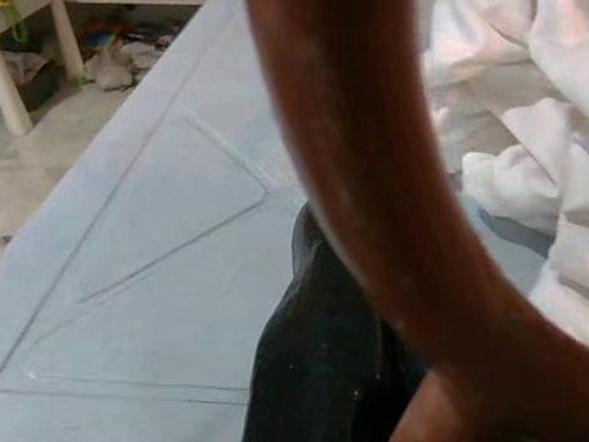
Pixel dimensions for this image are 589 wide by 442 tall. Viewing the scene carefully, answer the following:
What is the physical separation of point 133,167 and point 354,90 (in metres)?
0.221

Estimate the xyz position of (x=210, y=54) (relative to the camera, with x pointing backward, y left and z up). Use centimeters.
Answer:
(-34.8, 5.6, 11.1)

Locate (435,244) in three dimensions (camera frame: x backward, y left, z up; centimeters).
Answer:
(-5.2, -1.4, -0.2)

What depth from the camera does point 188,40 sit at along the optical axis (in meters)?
0.376

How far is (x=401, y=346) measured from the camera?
0.217ft

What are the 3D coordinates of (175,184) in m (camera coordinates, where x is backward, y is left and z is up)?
(-0.237, 0.052, 0.016)

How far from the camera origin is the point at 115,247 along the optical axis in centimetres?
21.0

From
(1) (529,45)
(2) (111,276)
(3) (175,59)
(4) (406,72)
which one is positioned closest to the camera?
(4) (406,72)

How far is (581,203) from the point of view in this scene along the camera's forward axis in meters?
0.133

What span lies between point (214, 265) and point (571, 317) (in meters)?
0.120

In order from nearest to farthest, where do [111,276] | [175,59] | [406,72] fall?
[406,72] → [111,276] → [175,59]

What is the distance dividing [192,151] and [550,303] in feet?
0.575

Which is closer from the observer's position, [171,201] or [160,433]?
[160,433]

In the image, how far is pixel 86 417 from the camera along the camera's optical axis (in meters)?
0.161

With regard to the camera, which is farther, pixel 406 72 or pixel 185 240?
pixel 185 240

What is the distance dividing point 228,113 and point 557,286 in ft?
0.626

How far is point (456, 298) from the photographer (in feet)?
0.174

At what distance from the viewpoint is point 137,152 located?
264 mm

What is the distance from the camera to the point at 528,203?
165 mm

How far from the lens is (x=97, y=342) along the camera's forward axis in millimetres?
174

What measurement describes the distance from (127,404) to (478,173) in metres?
0.140

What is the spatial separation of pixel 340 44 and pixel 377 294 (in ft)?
0.085

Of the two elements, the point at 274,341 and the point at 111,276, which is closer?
the point at 274,341
